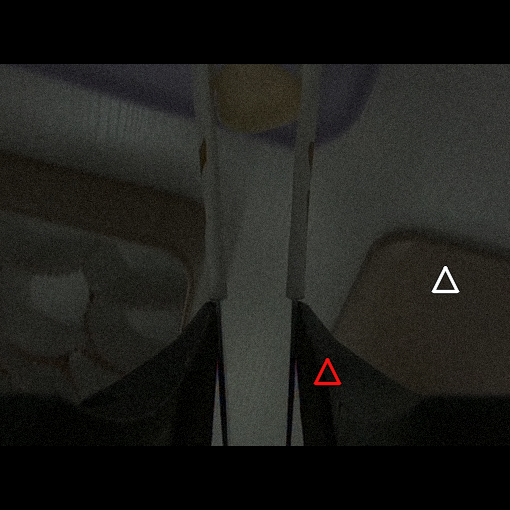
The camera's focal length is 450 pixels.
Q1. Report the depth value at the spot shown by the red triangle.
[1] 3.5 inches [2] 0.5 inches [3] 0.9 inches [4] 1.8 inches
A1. [1]

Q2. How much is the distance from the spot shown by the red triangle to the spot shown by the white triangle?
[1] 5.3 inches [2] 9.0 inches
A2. [2]

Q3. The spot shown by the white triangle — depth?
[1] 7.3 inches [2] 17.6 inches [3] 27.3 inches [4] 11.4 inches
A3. [4]

